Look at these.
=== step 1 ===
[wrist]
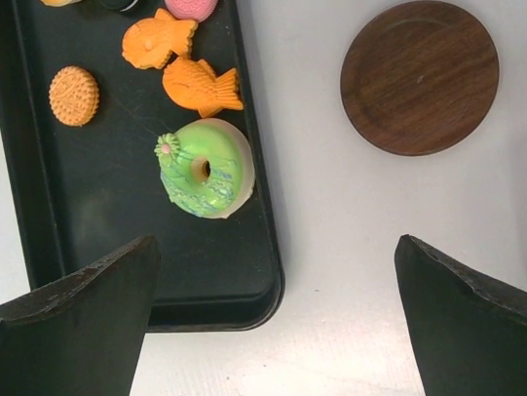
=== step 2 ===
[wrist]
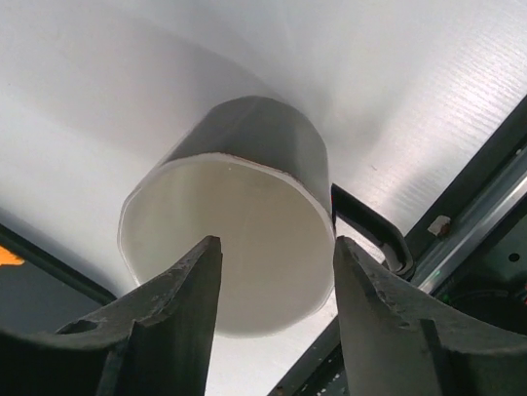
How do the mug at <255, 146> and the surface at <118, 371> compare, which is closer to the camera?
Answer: the surface at <118, 371>
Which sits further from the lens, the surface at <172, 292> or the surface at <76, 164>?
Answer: the surface at <76, 164>
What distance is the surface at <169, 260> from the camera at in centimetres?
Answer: roughly 17.8 cm
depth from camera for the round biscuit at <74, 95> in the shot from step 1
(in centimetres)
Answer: roughly 34.5 cm
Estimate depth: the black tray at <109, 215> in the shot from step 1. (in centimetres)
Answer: roughly 35.9 cm
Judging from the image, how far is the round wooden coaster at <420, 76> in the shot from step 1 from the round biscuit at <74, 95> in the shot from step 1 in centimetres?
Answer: roughly 26.7 cm
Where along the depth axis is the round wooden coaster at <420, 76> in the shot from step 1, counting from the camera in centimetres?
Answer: roughly 23.8 cm
